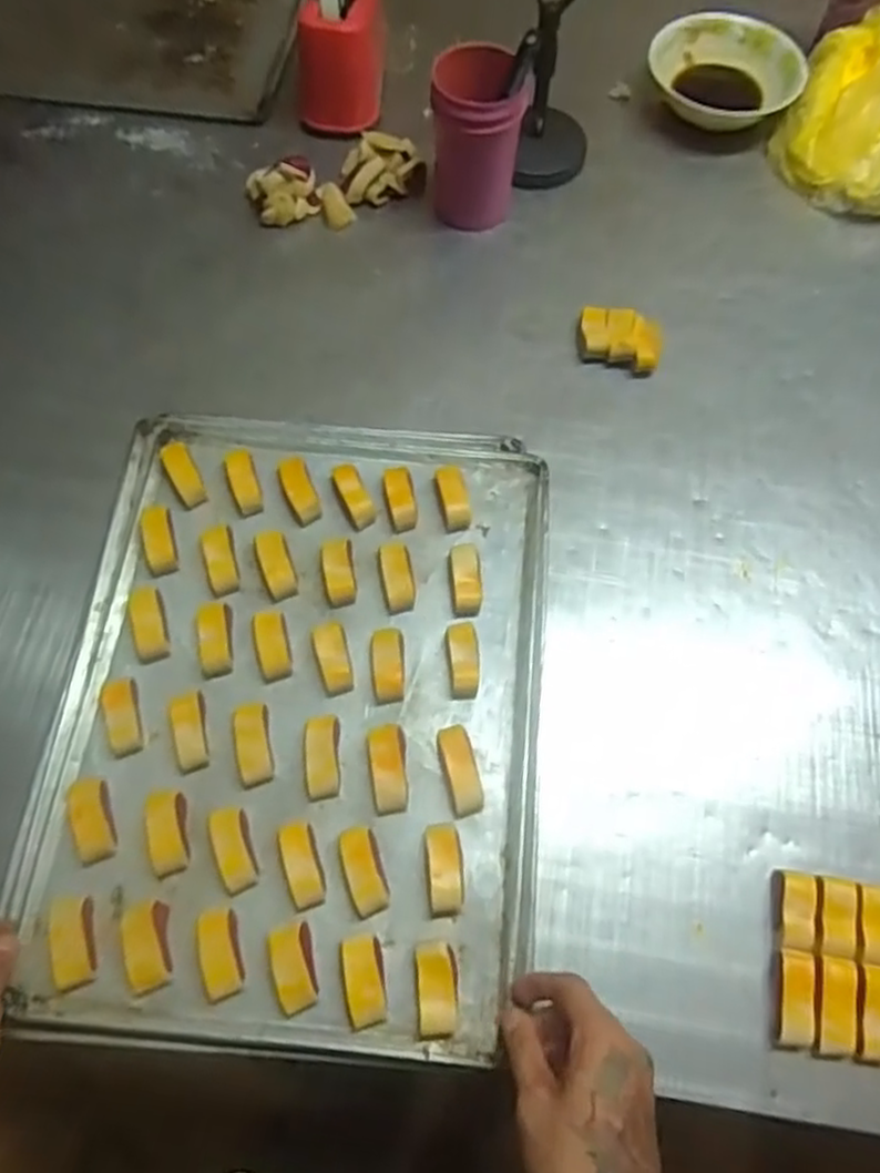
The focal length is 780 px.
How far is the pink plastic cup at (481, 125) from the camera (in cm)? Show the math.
Opposite edges: (481, 42), (481, 231)
Real size ≈ 18.5 cm
Size in the image = 231 - 42 = 189 px
Depth = focal length · real size / size in the image = 780 · 18.5 / 189 = 76.3 cm
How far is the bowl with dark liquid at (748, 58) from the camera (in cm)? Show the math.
Opposite edges: (648, 70), (808, 70)
Real size ≈ 18.1 cm
Size in the image = 808 - 648 = 160 px
Depth = focal length · real size / size in the image = 780 · 18.1 / 160 = 88.2 cm
